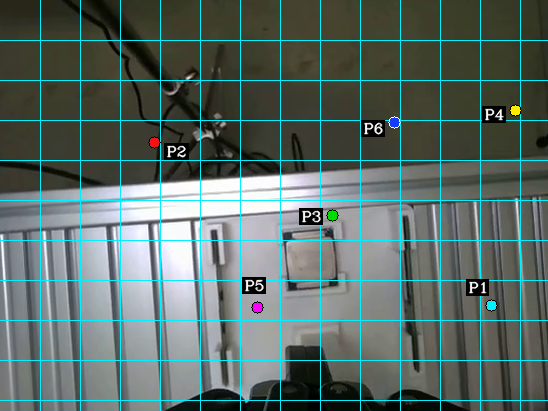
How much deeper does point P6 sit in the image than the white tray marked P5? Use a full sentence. The difference in camera distance, point P6 minus the white tray marked P5, is 87.9 cm.
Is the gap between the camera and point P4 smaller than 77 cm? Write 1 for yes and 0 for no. 0
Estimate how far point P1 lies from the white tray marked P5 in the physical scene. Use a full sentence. Between the white tray marked P5 and point P1, the distance is 22.0 cm.
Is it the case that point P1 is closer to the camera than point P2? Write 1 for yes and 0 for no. 1
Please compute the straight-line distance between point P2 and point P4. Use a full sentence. The distance of point P2 from point P4 is about 113.7 cm.
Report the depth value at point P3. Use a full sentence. From where the picture was taken, point P3 is about 36.4 cm away.
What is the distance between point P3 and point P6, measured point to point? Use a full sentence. Going straight from point P3 to point P6 covers 97.0 cm.
